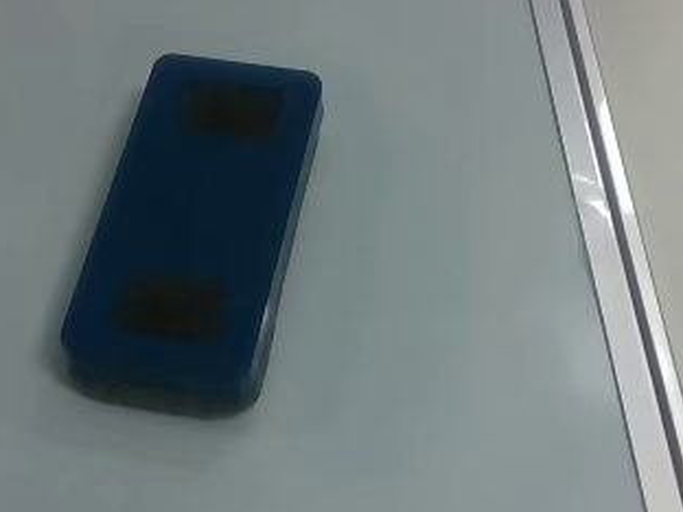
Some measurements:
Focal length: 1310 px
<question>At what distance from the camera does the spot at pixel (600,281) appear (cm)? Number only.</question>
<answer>42.5</answer>
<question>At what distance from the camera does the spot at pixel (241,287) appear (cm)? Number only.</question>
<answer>38.6</answer>
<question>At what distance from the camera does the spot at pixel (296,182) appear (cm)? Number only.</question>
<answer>41.0</answer>
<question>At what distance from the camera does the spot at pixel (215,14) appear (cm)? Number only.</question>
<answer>49.1</answer>
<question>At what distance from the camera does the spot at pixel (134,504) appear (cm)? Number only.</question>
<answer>37.3</answer>
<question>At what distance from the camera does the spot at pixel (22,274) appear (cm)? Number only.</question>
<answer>42.0</answer>
